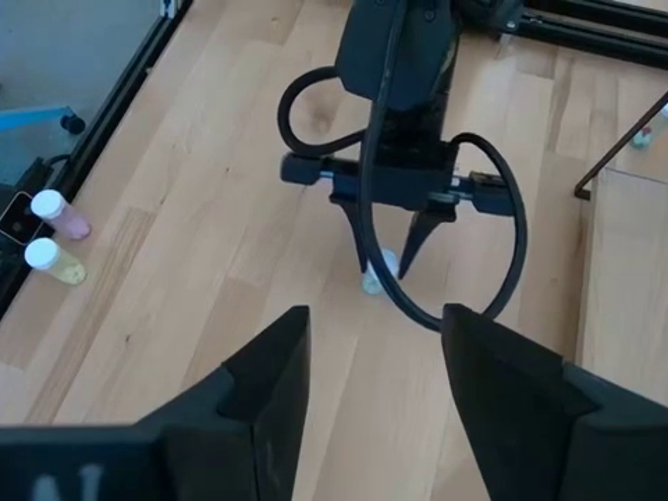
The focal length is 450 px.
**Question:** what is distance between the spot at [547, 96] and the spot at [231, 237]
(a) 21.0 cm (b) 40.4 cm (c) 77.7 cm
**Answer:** (b) 40.4 cm

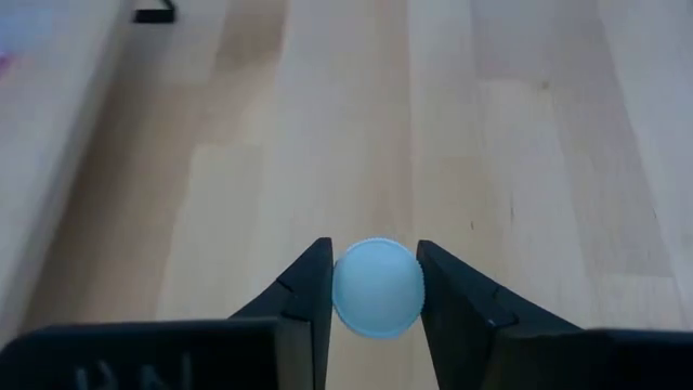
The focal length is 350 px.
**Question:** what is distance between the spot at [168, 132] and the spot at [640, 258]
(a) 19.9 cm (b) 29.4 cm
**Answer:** (b) 29.4 cm

